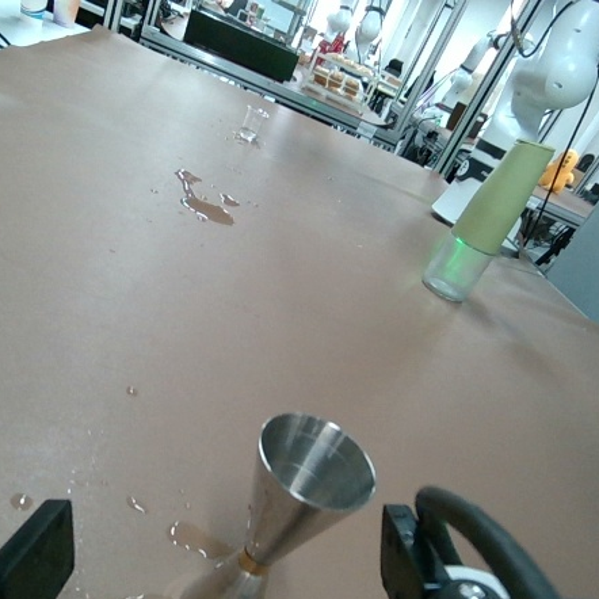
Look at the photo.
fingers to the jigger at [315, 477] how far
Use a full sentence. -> The jigger at [315, 477] sits 59 millimeters from the gripper's fingertips.
